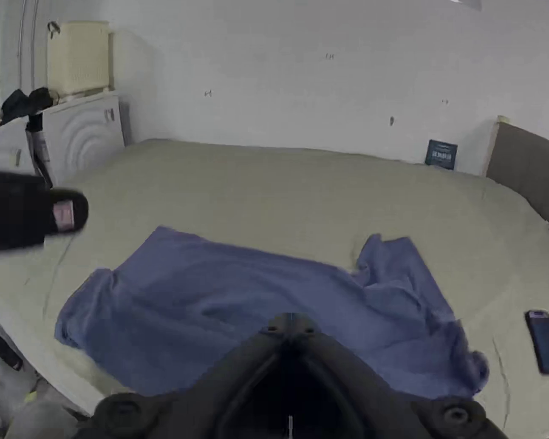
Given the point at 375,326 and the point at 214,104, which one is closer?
the point at 375,326

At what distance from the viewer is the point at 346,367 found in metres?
0.07

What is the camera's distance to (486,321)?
0.29m

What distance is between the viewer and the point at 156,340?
0.29 metres

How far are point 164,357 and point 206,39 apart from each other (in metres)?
1.38

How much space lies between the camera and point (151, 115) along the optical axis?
1.32 meters

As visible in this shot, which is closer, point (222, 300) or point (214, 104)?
point (222, 300)

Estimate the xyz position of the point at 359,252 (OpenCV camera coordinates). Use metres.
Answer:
(0.172, 0.068, 0.469)

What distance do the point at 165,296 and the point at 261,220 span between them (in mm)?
280

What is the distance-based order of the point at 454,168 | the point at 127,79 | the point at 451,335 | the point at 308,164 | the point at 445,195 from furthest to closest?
1. the point at 127,79
2. the point at 454,168
3. the point at 308,164
4. the point at 445,195
5. the point at 451,335

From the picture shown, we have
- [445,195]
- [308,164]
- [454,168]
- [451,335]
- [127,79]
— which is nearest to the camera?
[451,335]

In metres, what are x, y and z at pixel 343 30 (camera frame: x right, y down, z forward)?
(0.306, -0.884, 0.870)

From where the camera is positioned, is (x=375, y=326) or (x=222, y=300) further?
(x=222, y=300)

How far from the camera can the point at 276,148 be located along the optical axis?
114.3 centimetres

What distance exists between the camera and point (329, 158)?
101.4 cm

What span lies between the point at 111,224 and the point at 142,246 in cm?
16.3

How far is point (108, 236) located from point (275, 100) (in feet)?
3.22

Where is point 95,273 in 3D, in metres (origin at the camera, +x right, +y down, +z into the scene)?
(-0.358, 0.109, 0.392)

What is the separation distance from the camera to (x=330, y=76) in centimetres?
100.3

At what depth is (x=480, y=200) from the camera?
0.65m

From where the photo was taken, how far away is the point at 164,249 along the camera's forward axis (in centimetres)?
47.0

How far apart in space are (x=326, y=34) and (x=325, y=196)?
83.8cm

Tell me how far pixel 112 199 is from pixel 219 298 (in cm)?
54.6
